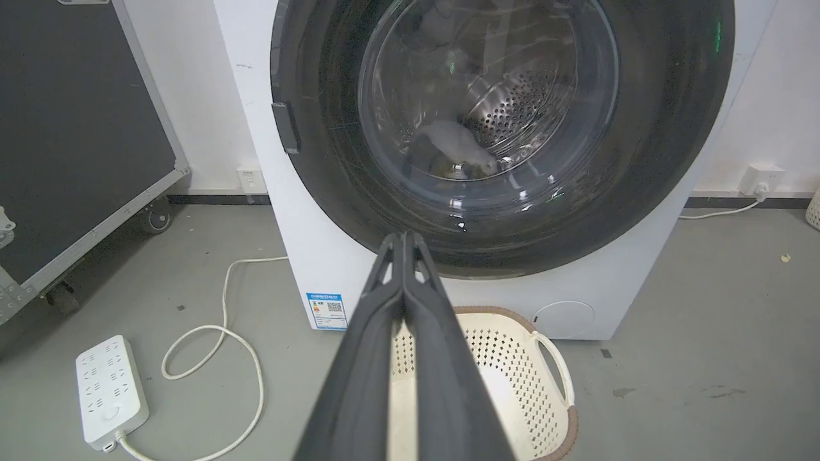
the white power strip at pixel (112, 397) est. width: 112 mm
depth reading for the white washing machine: 421 mm
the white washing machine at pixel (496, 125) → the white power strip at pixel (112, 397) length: 824 mm
